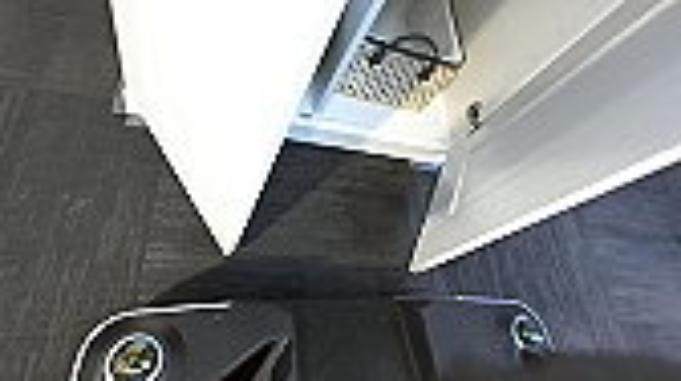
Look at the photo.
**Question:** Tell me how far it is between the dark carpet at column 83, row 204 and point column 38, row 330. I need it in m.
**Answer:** 0.220m.

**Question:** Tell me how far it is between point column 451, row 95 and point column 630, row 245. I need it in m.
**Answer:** 0.828m.

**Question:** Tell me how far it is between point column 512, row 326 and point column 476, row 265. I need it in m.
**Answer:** 0.397m.

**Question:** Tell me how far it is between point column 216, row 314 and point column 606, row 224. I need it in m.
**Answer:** 1.312m.

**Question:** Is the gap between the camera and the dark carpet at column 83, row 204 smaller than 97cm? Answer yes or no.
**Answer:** Yes.

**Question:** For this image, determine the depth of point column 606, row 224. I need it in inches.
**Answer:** 48.0in.

